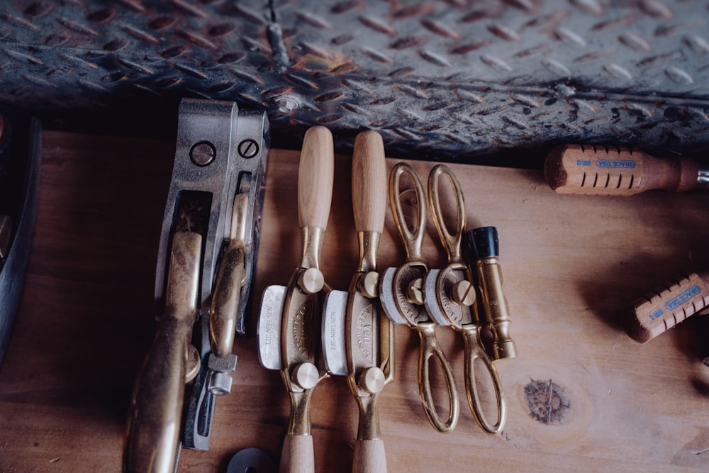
### What's the camera depth reading for the brass handle loop at 425,379? A rough figure will do.
About 0.40 m.

### what's the real distance the brass handle loop at 425,379 to the scissor-shaped tool at 411,294
A rough figure will do.
About 0.05 m.

### If I'm looking through this camera, how far away is the point at 0,234? A rough figure will do.
About 0.40 m.

### I want to know how far the scissor-shaped tool at 411,294 is from the camera. A rough figure will do.
About 0.40 m.

### Any idea how far the point at 0,234 is from the point at 352,310? A rough figure will do.
About 0.21 m.

### What depth does the camera see the point at 572,159 at? A rough figure will do.
About 0.42 m.

### From this vantage point, how far off is the point at 352,310? A rough figure will do.
About 0.40 m.

